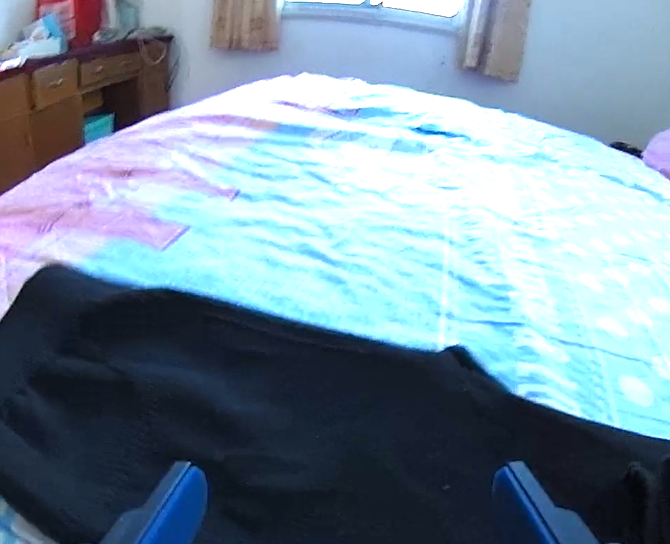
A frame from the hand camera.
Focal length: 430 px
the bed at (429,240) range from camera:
385 millimeters
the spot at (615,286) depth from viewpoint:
368 millimeters
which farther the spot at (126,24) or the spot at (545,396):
the spot at (126,24)
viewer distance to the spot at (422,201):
471 millimeters
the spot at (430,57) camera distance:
2068 millimeters
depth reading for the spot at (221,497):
142 millimeters
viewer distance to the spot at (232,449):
160 millimeters
